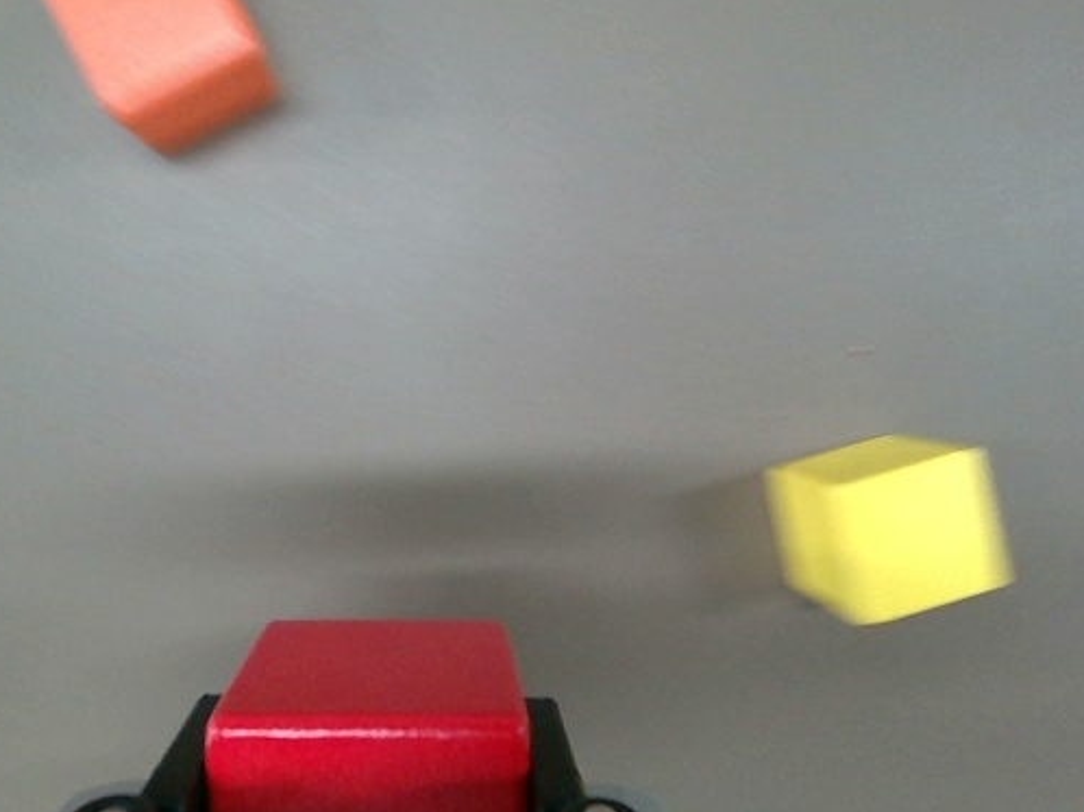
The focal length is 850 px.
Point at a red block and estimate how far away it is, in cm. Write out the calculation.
Pixel: (368, 763)
Edge pixels: (205, 778), (527, 778)
Size in pixels = 527 − 205 = 322 px
Actual size ≈ 4.9 cm
Distance from the camera = focal length × actual size / size in pixels = 850 × 4.9 / 322 = 12.9 cm
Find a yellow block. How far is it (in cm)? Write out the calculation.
Pixel: (889, 530)
Edge pixels: (868, 439), (909, 615)
Size in pixels = √((909 − 868)² + (615 − 439)²) = 181 px
Actual size ≈ 6.3 cm
Distance from the camera = focal length × actual size / size in pixels = 850 × 6.3 / 181 = 29.6 cm
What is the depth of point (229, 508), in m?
0.304
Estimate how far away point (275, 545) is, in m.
0.306
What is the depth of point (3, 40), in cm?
28.3
